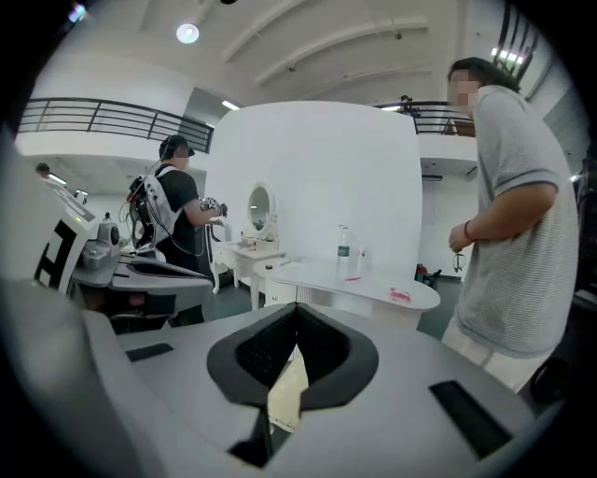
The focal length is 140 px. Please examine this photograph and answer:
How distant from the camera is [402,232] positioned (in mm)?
891

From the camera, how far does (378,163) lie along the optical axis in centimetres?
94.5

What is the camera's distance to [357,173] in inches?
40.72

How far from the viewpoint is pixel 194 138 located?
2737mm

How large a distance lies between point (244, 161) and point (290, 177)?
1.035 meters

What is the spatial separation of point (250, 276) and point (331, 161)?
1.282 meters

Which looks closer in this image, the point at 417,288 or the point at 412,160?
the point at 417,288

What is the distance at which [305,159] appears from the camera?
1310 mm

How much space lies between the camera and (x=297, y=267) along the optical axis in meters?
0.966

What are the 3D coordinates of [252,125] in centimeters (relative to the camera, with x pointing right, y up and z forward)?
(-75.2, 176.7, 185.0)

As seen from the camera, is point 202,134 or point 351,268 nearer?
point 351,268

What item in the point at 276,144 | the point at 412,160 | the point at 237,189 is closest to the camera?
the point at 412,160

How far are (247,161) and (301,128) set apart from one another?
0.976 metres

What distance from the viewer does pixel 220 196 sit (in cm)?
237.2

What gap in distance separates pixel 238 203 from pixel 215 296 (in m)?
1.381

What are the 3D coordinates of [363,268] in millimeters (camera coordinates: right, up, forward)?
(483, -243, 1002)

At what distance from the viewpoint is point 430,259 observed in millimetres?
2614

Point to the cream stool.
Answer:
(286,393)
